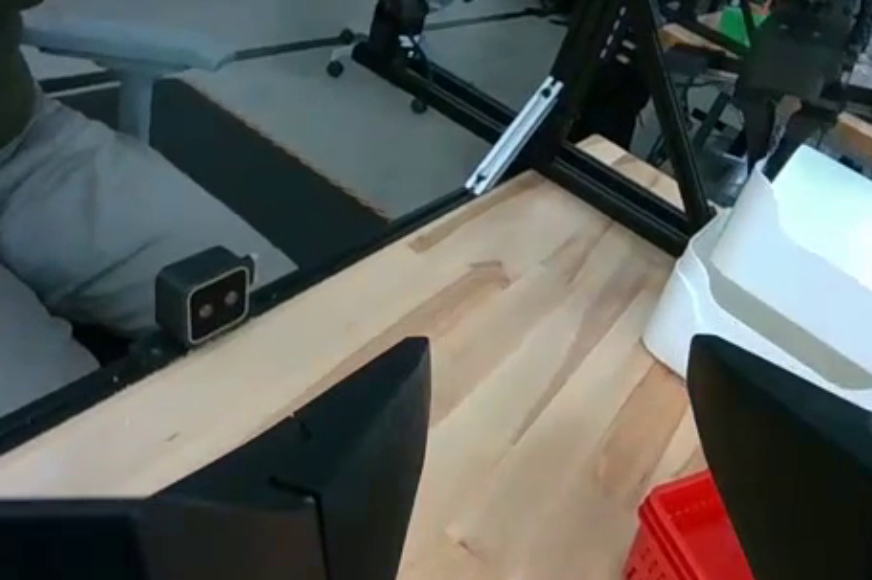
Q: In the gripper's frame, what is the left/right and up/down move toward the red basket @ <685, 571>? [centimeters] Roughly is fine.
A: right by 7, then down by 19
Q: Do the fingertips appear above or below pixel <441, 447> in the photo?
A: above
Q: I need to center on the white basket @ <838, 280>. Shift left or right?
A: right
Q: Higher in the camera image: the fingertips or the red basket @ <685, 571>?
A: the fingertips
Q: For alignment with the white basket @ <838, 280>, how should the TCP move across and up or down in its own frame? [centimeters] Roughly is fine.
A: right by 20, then down by 10
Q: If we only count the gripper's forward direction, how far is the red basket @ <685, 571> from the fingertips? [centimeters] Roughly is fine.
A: 14
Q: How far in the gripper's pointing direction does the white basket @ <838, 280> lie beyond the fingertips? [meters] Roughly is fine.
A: 0.29
